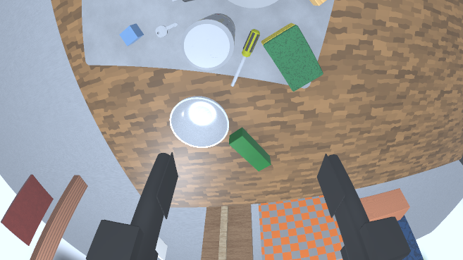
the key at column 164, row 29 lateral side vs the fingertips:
left
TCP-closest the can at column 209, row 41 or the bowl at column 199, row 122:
the can
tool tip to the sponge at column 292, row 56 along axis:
21 cm
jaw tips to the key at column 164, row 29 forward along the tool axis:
24 cm
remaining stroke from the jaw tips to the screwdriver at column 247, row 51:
23 cm
